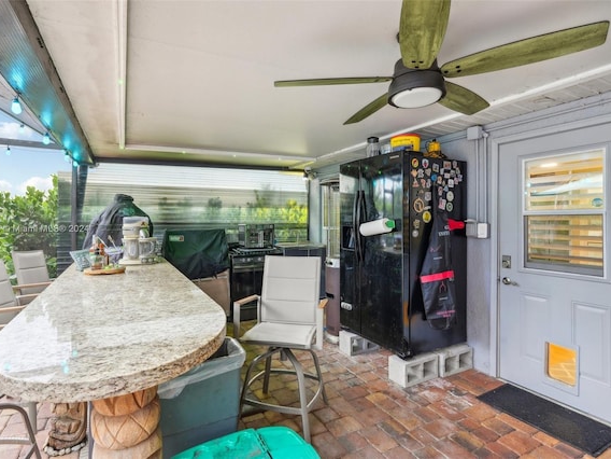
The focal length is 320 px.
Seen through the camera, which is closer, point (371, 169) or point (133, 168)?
point (371, 169)

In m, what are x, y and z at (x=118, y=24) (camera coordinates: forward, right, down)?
(1.49, -0.89, -0.97)

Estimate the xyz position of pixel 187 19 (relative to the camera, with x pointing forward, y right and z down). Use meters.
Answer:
(1.53, -0.57, -1.02)

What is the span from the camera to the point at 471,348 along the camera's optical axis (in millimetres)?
3241

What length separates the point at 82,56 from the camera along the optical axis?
182 centimetres

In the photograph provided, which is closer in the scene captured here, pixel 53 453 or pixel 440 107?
pixel 53 453

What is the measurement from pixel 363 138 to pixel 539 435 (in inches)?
122

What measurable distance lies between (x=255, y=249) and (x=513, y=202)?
3.49m

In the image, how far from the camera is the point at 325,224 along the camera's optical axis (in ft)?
18.2

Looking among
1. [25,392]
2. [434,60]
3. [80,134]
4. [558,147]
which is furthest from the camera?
[80,134]

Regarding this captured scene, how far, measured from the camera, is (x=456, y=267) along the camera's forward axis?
128 inches

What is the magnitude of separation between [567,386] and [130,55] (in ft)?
12.8

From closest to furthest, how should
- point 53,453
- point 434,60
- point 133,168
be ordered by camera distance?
1. point 434,60
2. point 53,453
3. point 133,168

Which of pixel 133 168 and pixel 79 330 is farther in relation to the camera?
pixel 133 168

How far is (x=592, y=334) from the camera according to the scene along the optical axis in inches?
97.3

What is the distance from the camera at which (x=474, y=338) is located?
3230 millimetres

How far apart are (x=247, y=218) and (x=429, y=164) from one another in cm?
340

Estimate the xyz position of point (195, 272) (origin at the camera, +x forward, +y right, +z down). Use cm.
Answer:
(453, -158, 61)

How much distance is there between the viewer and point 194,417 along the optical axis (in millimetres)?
1513

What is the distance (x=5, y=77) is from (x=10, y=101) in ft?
5.07

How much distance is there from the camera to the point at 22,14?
4.49ft

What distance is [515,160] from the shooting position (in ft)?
9.64

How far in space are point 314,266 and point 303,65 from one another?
1.47 meters
